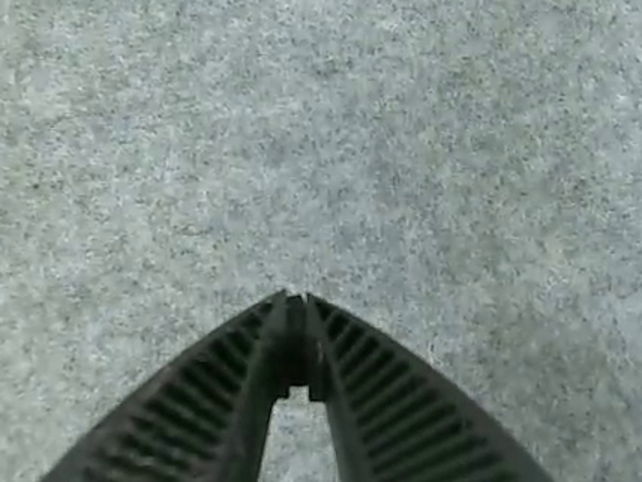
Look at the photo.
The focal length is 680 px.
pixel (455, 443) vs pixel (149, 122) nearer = Pixel (455, 443).
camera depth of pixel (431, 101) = 20cm.
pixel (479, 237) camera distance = 19cm.
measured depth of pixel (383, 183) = 20cm.
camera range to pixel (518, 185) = 20cm.
